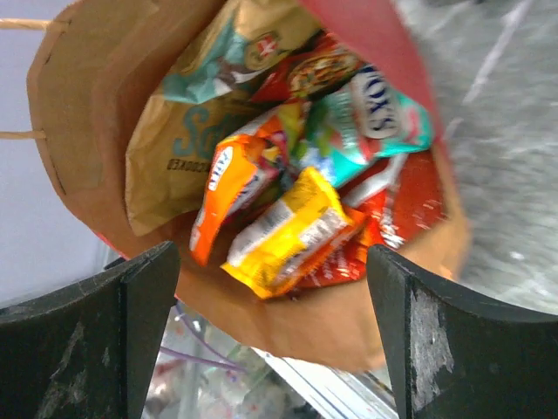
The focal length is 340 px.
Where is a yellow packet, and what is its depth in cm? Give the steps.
Location: (270, 249)
Edges: (243, 283), (335, 191)
Size in pixels = √((335 - 243)² + (283 - 191)²) = 130 px
Actual size ≈ 12.3 cm
Distance from the camera = focal length · actual size / size in pixels = 340 · 12.3 / 130 = 32.2 cm
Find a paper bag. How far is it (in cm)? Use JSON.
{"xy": [328, 327], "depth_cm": 31.3}
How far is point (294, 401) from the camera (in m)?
1.41
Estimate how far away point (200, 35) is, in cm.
25.8
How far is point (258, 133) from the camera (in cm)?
29.7
